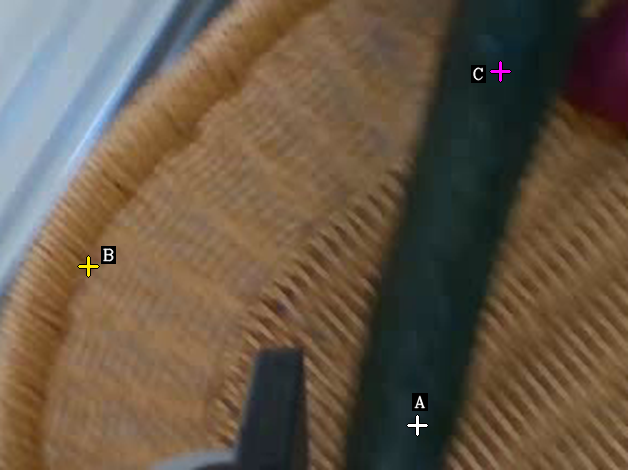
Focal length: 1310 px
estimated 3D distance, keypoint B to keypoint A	12.2 cm.
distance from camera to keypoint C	38.2 cm.
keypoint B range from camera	43.6 cm.
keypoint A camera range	39.5 cm.
